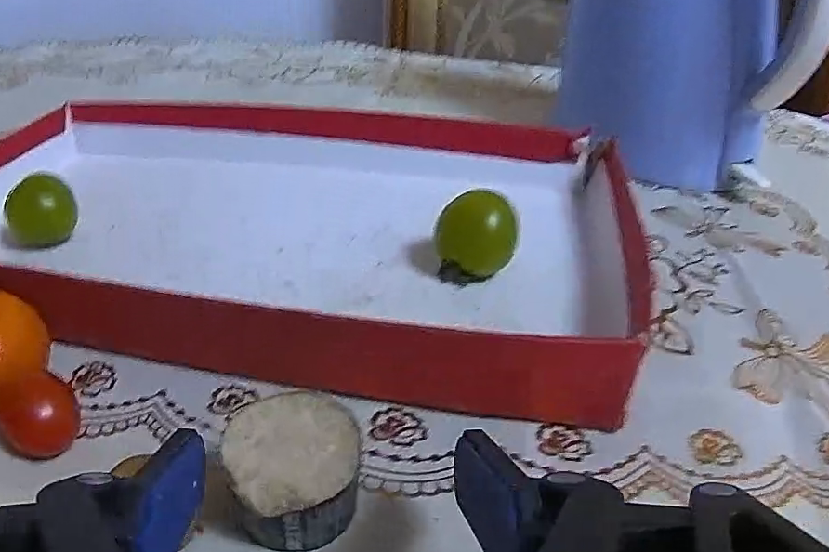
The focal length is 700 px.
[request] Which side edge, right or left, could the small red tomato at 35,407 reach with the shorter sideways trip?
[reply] left
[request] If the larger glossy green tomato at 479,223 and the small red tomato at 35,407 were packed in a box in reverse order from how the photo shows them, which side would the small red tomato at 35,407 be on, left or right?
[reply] right
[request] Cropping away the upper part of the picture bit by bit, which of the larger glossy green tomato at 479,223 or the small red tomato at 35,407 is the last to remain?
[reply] the small red tomato
